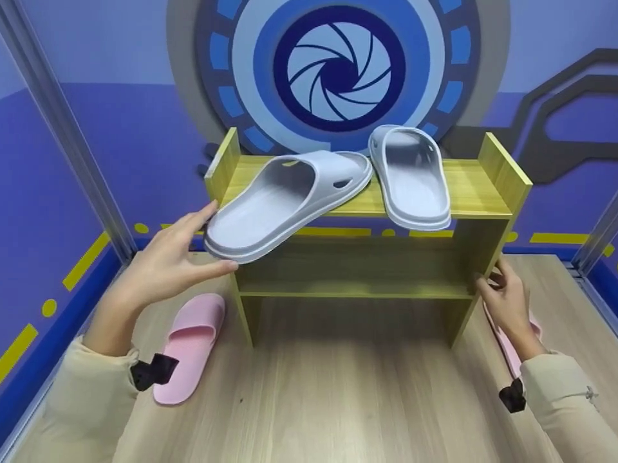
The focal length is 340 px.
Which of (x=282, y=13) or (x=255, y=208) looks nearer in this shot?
(x=255, y=208)

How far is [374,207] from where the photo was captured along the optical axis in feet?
1.522

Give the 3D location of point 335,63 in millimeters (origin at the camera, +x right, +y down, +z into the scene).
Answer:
(49, -308, 614)

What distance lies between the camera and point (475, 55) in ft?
1.910

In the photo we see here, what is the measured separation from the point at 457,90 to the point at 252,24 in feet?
1.281

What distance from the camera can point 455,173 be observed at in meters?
0.525

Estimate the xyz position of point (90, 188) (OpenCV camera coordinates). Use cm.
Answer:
(-48.3, -9.6, 79.0)

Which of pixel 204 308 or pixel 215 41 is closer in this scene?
pixel 215 41

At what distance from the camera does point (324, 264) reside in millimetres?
616

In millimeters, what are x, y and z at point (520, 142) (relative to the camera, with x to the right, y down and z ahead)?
(442, -187, 681)

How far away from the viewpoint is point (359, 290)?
57.4cm

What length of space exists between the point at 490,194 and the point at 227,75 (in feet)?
1.665

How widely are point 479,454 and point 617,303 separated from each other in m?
0.559

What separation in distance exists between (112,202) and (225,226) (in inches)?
22.00

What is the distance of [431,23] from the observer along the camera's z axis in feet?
1.815

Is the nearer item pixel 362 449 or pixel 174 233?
pixel 174 233

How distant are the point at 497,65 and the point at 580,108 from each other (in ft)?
0.677

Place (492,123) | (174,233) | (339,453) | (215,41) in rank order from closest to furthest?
(174,233), (339,453), (215,41), (492,123)

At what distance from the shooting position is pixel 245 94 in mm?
665

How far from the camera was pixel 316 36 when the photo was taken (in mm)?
586

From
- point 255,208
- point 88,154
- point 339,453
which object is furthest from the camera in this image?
point 88,154

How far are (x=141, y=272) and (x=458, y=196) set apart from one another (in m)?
0.409

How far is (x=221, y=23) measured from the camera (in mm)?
582
